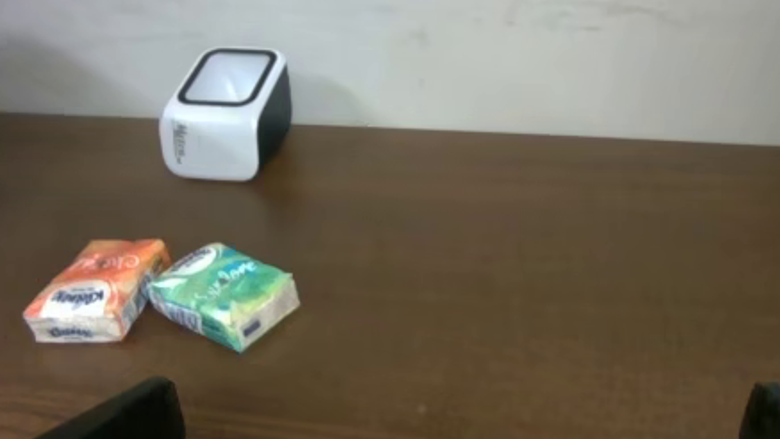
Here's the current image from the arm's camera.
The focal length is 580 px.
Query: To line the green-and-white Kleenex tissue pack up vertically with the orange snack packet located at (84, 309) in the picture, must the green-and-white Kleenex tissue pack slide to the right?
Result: no
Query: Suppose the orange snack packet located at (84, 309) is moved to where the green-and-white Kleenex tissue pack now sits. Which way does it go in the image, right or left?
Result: right
